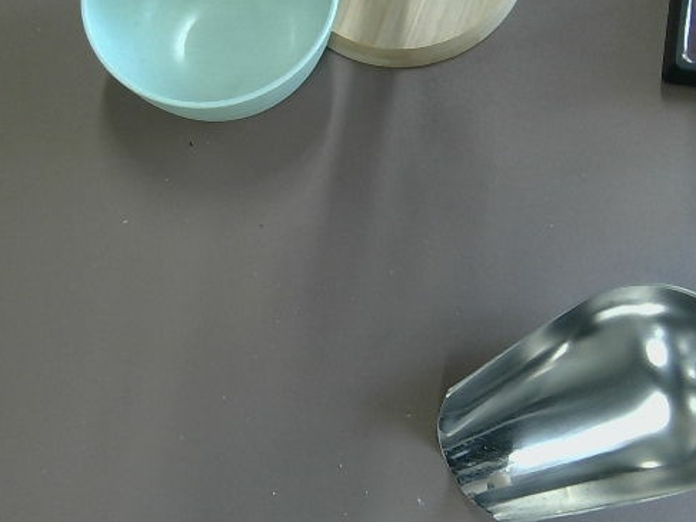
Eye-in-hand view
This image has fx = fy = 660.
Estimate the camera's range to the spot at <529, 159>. Depth: 0.376 m.
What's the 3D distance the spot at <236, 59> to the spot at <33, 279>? About 0.172 m apart.
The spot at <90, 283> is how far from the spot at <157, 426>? About 0.089 m apart.
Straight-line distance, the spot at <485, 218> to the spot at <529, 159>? It comes to 0.043 m.
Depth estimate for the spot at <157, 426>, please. About 0.349 m from the camera.
